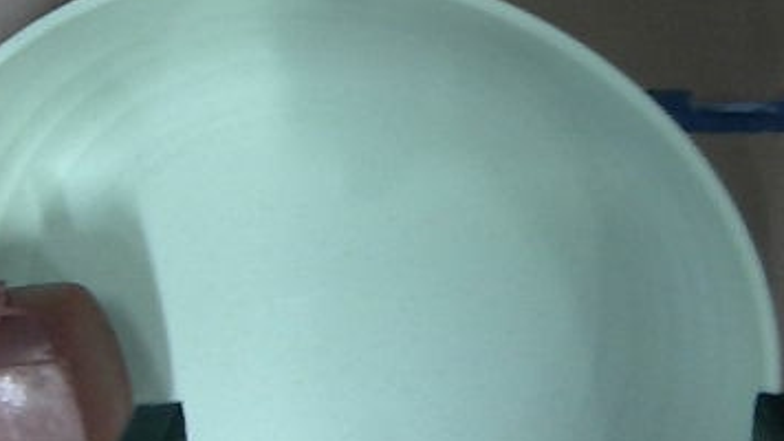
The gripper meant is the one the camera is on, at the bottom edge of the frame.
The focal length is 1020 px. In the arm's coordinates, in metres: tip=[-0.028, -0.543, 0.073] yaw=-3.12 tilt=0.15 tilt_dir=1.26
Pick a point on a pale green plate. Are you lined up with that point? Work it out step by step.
Pale green plate: pixel (439, 287)
Spot straight below the gripper: (456, 236)
Error right in the picture ≈ -0.004 m
Error up in the picture ≈ -0.013 m
Picture right, in the arm's axes = (cos(yaw), sin(yaw)) = (cos(-3.12), sin(-3.12)) = (-1.000, -0.022)
Picture up, in the arm's axes = (-sin(yaw), cos(yaw)) = (0.022, -1.000)
Move = error right × picture right + error up × picture up = -0.004 × (-1.000, -0.022) + (-0.013) × (0.022, -1.000) = (0.004, 0.013) m
Target = tip + move = (-0.028, -0.543) + (0.004, 0.013) = (-0.024, -0.530) m
Distance to move = √(0.004² + 0.013²) = 0.014 m
Lined up (within 0.02 m)? 0.014 < 0.02, so yes
